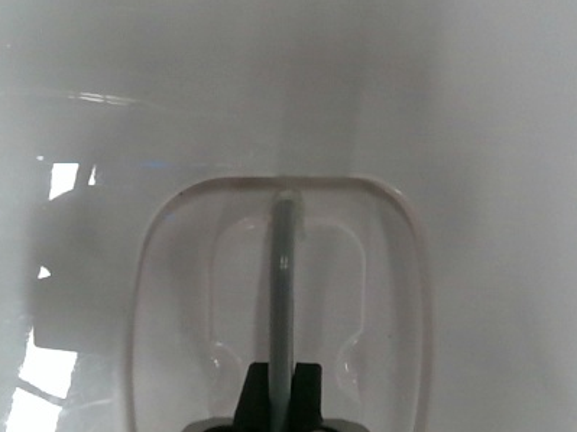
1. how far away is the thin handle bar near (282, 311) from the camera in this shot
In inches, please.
6.4
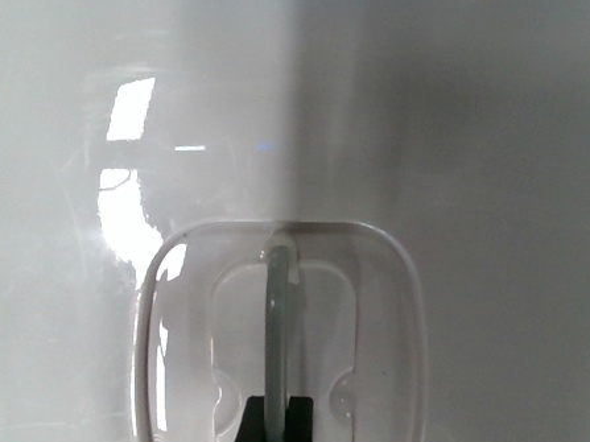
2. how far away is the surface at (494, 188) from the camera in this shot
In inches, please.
7.3
